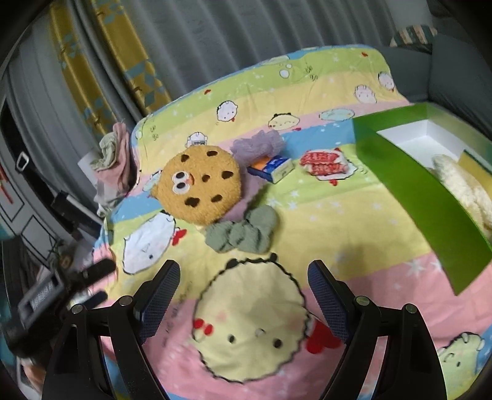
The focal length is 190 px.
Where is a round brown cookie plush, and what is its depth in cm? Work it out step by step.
Location: (201, 182)
Edges: (170, 214), (231, 154)
Apparent size = √((231 - 170)² + (214 - 154)²) = 86 px
True size ≈ 12.2 cm
Depth = focal length × true size / apparent size = 190 × 12.2 / 86 = 27.0 cm
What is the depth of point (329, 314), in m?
0.077
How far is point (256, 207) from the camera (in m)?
0.274
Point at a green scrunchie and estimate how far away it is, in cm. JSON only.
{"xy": [242, 233], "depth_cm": 22.5}
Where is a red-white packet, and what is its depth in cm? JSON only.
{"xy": [325, 162], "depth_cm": 25.4}
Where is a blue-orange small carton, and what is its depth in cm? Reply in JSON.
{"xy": [272, 167], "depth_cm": 30.3}
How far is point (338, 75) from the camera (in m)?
0.427
